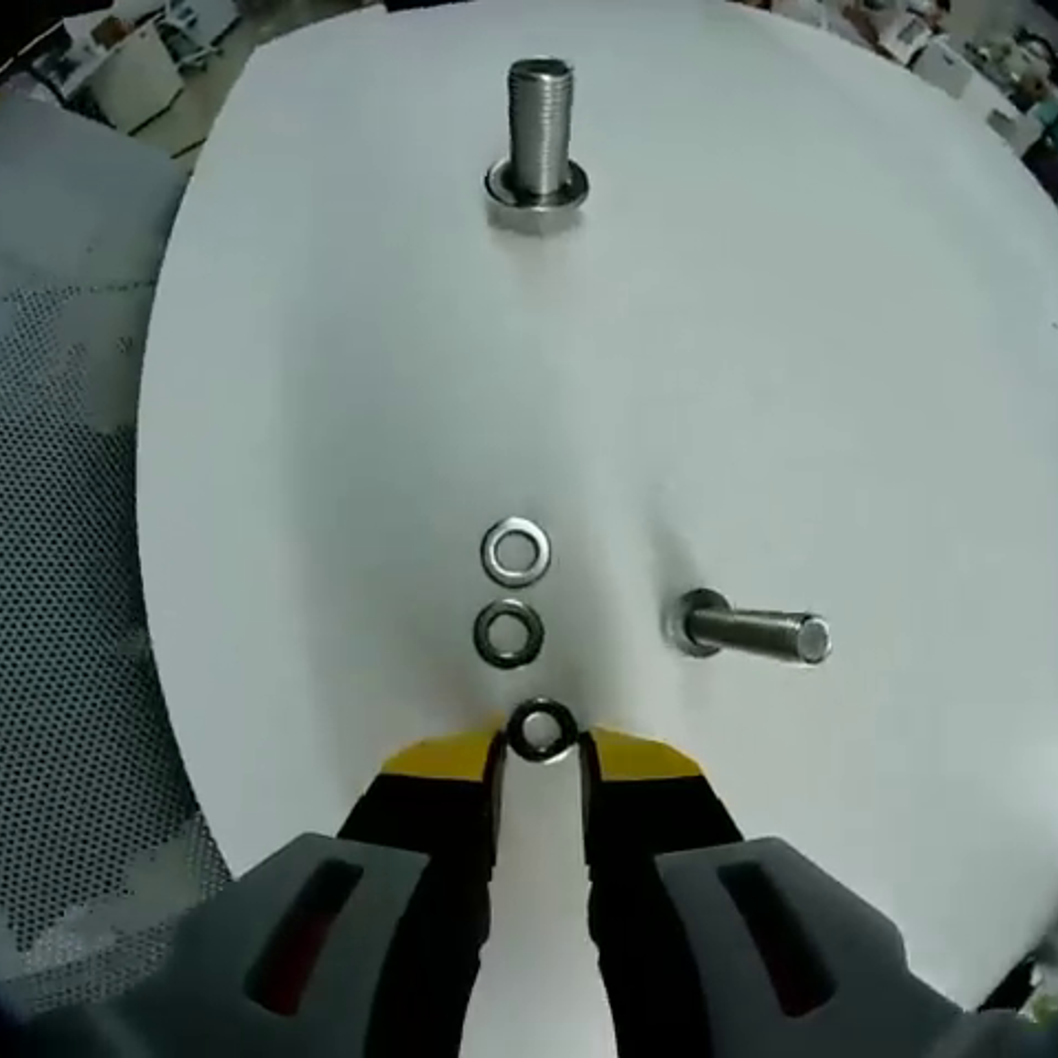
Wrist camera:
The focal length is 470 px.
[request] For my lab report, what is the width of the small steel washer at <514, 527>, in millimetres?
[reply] 19 mm
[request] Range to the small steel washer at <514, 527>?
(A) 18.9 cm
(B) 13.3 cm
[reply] B
